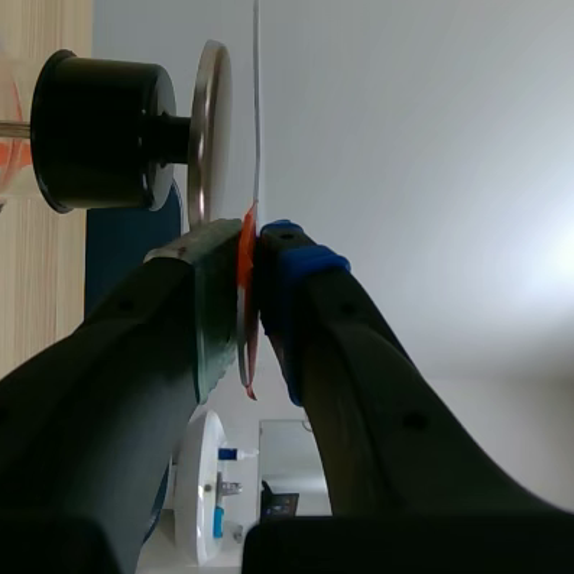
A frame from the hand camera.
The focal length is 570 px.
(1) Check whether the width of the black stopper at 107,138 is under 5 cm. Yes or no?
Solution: yes
